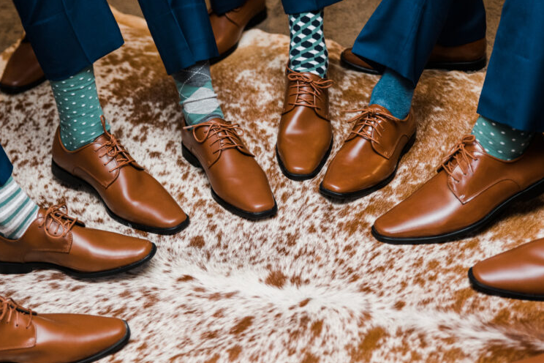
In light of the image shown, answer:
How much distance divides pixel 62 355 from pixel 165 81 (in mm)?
837

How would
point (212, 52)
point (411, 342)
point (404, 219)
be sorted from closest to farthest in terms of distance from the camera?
point (411, 342) < point (404, 219) < point (212, 52)

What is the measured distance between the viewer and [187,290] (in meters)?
1.11

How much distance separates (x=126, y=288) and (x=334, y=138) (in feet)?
1.95

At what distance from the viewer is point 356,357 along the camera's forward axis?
2.93ft

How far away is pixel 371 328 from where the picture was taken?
3.05 ft

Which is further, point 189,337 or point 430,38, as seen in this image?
point 430,38

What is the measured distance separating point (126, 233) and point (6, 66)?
0.75 meters

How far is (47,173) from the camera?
1.41 m

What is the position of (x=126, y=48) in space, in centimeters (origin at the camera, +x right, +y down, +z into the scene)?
(-44, -40, 167)

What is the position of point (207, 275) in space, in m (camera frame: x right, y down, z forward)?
(-0.13, 0.20, 1.16)

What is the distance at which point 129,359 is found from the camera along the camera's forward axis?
968mm

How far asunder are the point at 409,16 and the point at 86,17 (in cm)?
71

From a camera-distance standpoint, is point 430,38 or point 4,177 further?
point 430,38

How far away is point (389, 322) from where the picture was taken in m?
0.94

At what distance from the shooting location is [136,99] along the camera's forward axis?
151cm

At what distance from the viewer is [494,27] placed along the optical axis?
1880mm

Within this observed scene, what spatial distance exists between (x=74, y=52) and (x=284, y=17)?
3.55 ft

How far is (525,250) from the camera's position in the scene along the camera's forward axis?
0.96 metres

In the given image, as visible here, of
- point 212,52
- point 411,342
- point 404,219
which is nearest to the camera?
point 411,342

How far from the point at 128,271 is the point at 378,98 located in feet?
2.17

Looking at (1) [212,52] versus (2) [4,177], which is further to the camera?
(1) [212,52]

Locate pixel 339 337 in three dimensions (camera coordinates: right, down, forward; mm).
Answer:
(112, 256, 923)
